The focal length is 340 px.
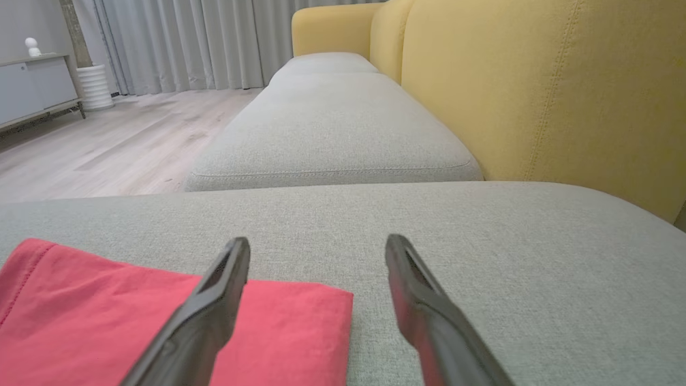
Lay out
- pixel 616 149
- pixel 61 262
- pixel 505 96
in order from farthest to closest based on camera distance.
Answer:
pixel 505 96 → pixel 616 149 → pixel 61 262

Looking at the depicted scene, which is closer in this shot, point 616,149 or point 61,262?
point 61,262

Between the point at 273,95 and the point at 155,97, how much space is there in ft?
9.58

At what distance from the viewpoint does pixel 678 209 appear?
58.2 centimetres

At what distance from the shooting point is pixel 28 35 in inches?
94.15

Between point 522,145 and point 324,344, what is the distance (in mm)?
513

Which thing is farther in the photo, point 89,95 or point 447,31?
point 89,95

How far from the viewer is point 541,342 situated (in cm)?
20.7

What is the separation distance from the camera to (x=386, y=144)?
628mm

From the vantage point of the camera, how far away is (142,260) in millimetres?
267

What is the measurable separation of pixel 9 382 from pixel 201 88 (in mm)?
3896

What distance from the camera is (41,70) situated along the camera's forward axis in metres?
2.18

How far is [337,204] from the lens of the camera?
371mm

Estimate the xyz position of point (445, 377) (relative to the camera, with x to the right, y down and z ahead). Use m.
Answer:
(0.020, 0.036, 0.065)

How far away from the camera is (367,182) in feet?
1.92

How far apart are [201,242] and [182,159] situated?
152.1cm

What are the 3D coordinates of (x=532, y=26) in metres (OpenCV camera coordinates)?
(0.277, -0.243, 0.529)

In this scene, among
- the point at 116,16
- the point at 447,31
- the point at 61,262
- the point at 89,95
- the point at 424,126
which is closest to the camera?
the point at 61,262

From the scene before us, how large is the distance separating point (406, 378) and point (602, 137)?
0.52m

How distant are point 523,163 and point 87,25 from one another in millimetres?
3964

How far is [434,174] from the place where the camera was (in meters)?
0.59

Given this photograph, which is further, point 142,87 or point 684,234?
point 142,87

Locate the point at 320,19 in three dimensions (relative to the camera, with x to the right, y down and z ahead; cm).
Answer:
(-17.4, -129.2, 259.2)
